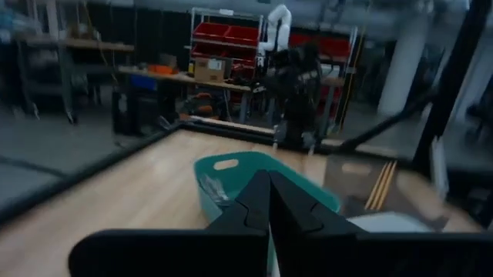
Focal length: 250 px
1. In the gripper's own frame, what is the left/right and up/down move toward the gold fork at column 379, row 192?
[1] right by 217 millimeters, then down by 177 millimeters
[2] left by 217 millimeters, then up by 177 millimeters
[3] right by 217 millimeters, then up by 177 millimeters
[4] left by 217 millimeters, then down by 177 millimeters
1
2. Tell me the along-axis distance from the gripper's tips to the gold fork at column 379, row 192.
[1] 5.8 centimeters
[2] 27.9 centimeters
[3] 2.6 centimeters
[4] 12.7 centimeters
2
